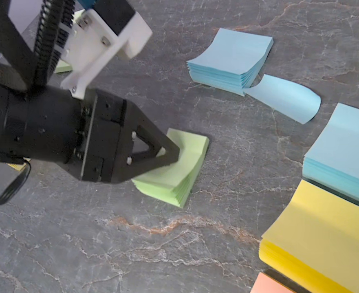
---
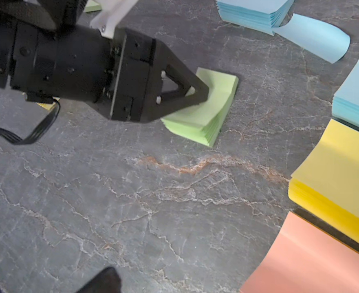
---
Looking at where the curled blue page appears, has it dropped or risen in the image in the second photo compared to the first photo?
risen
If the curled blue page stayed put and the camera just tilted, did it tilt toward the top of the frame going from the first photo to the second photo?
no
